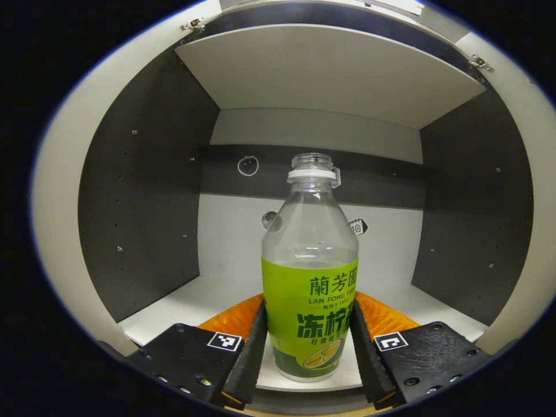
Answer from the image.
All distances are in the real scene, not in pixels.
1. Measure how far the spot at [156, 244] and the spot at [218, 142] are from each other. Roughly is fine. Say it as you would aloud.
Twenty-five centimetres.
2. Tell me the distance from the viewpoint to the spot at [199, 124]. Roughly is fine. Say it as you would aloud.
Thirty centimetres.
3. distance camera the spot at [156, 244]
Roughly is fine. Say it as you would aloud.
Twenty-three centimetres.
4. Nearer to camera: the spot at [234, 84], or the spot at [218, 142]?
The spot at [234, 84].
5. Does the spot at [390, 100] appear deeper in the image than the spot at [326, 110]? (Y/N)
N.
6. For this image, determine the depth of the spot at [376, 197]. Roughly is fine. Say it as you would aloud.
Thirty-two centimetres.
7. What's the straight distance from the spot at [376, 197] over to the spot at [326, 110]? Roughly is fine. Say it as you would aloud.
Twenty-three centimetres.
